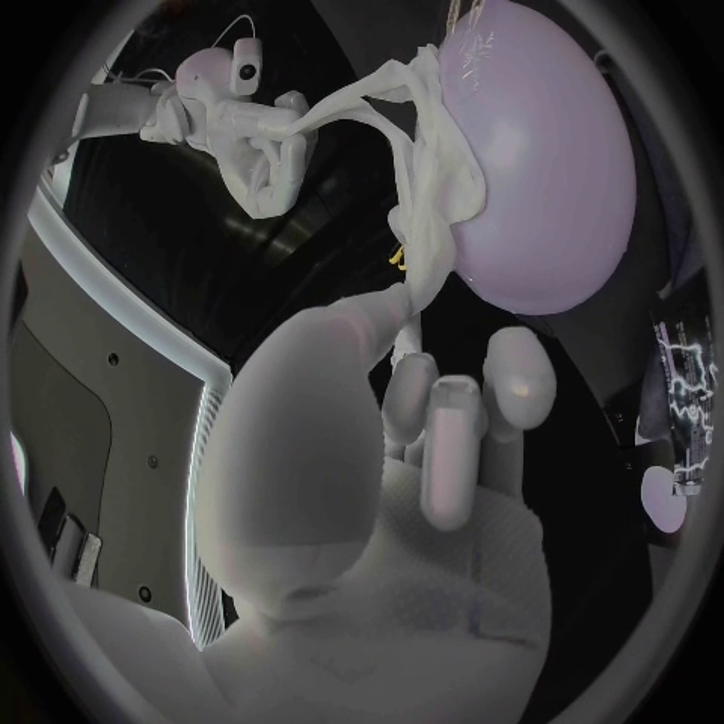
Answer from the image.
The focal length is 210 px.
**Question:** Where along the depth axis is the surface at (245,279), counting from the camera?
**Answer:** 44.0 inches

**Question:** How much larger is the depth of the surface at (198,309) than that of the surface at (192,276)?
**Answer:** 6.0 inches

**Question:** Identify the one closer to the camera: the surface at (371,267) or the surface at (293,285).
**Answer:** the surface at (371,267)

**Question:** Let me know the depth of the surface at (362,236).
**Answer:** 41.8 inches

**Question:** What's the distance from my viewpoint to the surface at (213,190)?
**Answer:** 29.2 inches

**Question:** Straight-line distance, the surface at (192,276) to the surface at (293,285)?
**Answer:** 27.1 inches

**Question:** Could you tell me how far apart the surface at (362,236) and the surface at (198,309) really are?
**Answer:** 46.9 inches

